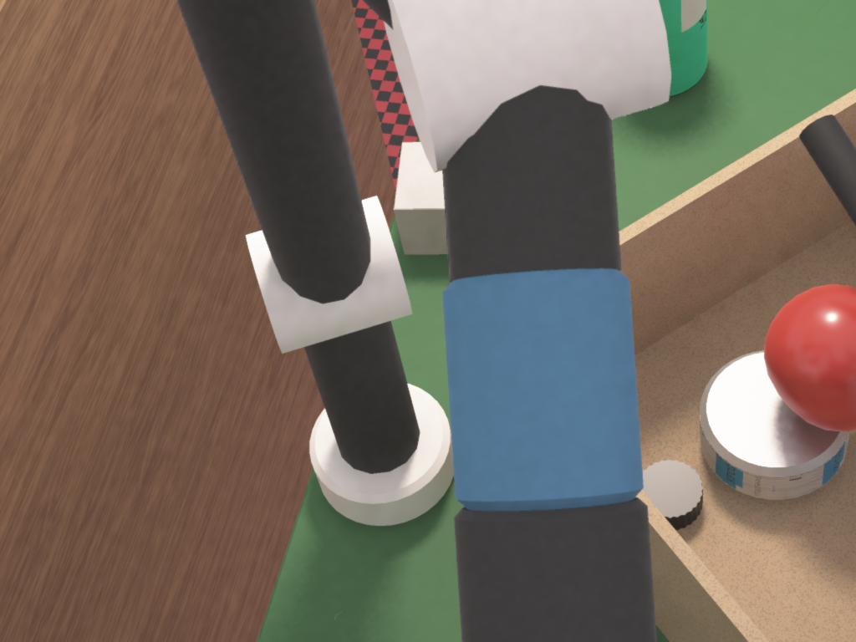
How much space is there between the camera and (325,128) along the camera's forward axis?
72.0cm

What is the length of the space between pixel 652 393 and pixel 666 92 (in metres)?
0.58

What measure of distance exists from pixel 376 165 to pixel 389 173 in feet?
0.18

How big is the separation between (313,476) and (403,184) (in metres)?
0.20

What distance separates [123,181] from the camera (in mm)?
1327

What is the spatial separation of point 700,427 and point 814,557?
0.10 metres

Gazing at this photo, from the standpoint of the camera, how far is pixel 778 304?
3.557ft

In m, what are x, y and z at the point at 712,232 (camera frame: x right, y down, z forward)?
(0.166, -0.051, 1.027)

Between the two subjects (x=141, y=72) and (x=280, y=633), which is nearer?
(x=280, y=633)

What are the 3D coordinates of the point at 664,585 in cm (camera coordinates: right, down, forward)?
(12.3, 13.8, 91.8)

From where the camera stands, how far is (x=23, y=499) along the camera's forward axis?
1.24 m

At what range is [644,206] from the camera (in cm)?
114.4

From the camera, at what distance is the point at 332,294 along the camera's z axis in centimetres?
86.1

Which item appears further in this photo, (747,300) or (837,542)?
(747,300)

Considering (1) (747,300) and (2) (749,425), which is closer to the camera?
(2) (749,425)

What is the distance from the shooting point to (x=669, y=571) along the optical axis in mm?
897

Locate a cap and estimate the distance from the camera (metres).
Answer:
(674, 491), 1.003 metres

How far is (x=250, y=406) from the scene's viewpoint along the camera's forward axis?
5.471 ft
